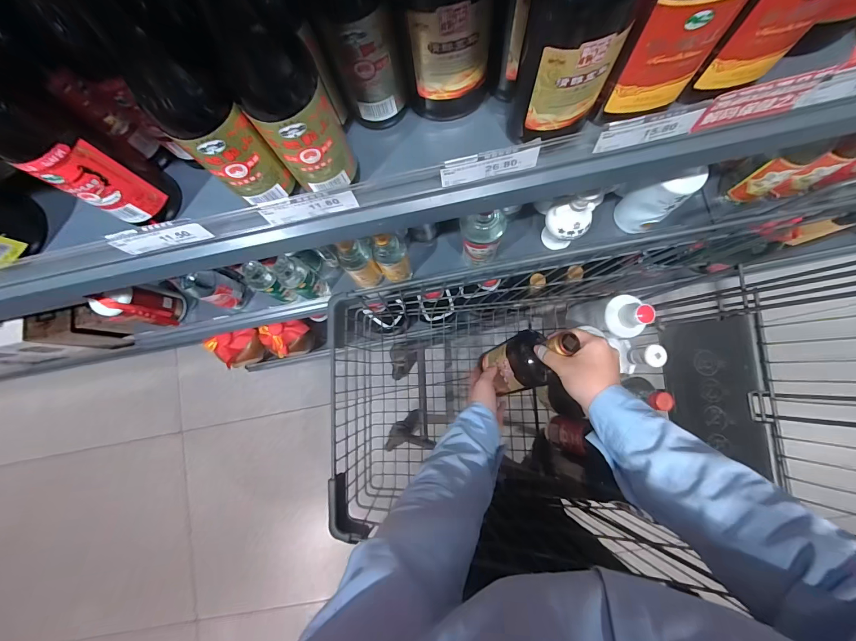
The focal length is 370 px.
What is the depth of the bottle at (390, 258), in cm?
66.6
